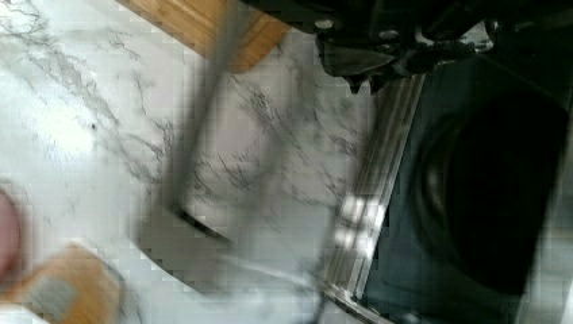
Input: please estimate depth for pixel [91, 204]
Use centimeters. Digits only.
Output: 32.0
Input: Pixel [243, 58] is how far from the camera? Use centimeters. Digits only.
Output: 34.2
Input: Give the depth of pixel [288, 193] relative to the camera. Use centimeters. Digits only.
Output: 37.6
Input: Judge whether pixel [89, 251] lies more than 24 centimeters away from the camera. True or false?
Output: true
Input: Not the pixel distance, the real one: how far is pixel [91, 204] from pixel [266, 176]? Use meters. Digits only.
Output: 0.141
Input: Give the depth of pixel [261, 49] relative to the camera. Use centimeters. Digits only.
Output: 34.8
